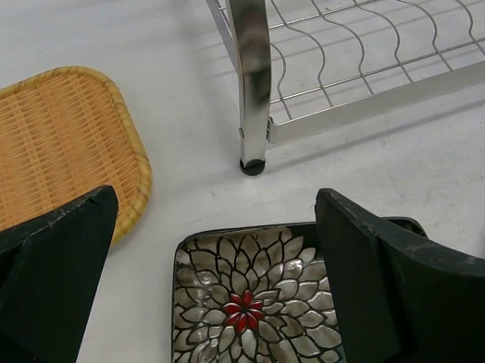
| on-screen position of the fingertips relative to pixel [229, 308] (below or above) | above |
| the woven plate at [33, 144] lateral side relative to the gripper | left |
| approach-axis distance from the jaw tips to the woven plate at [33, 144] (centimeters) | 14.6 |
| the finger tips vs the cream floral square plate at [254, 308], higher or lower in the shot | higher |
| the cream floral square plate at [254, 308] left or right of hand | right |
